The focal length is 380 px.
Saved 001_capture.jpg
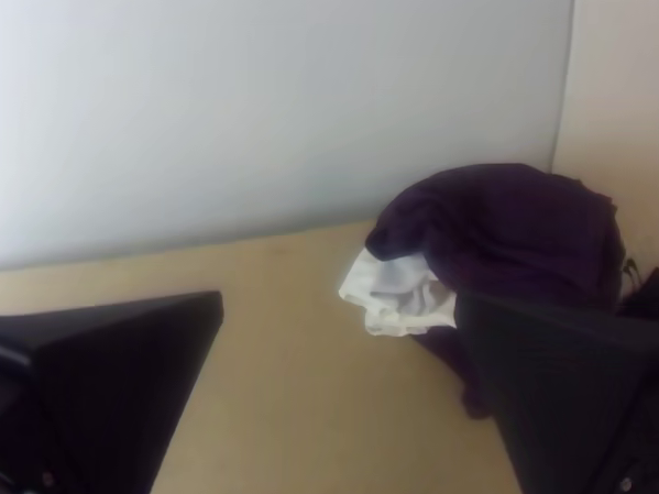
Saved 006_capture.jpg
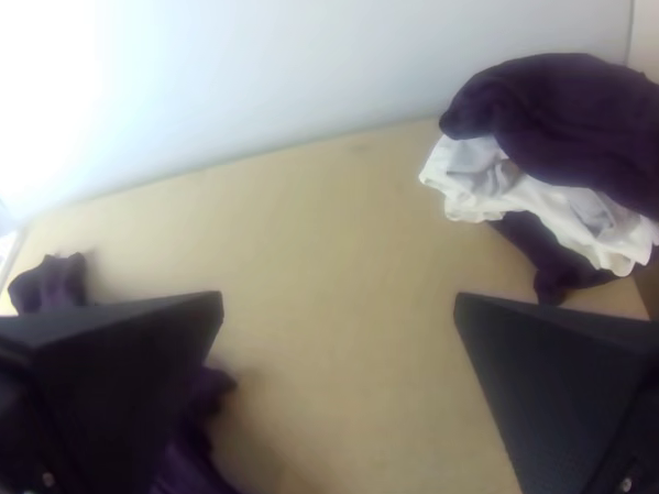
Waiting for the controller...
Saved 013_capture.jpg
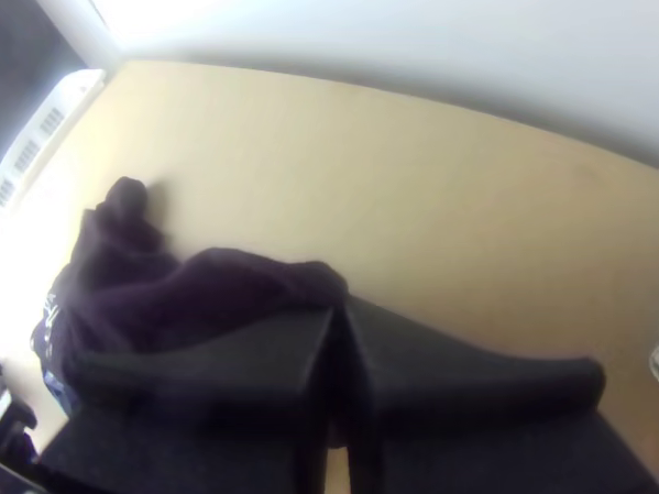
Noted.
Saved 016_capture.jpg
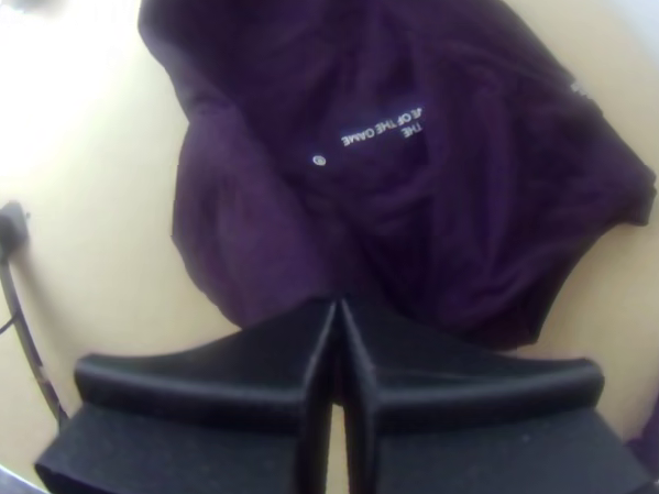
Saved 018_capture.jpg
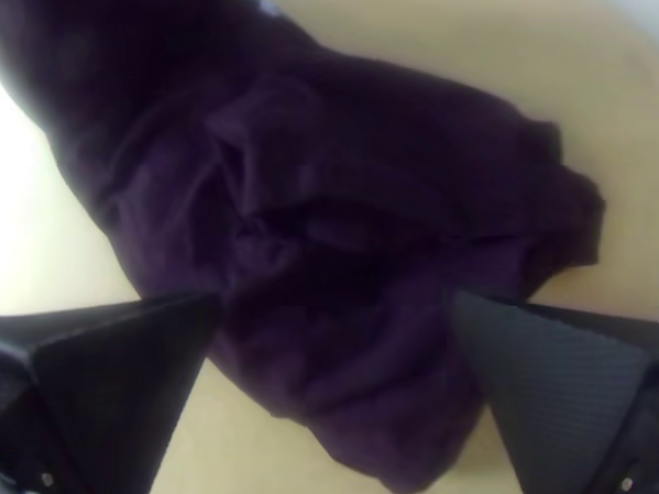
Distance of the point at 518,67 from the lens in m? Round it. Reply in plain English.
In camera coordinates, the point at 518,67 has a depth of 0.21 m.

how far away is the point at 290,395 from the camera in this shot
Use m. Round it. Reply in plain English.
The distance from the camera to the point at 290,395 comes out to 0.16 m.

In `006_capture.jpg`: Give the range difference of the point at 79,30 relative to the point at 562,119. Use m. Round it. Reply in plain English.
The offset in depth of the point at 79,30 relative to the point at 562,119 is 0.25 m.

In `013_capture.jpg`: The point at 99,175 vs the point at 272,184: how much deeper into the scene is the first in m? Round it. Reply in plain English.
The depth gap between the point at 272,184 and the farther point at 99,175 is 0.11 m.

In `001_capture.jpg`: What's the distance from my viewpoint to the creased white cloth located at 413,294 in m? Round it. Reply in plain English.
The camera is separated from the creased white cloth located at 413,294 by 0.35 m.

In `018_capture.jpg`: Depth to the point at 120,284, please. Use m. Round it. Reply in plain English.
The depth at the point at 120,284 is 0.22 m.

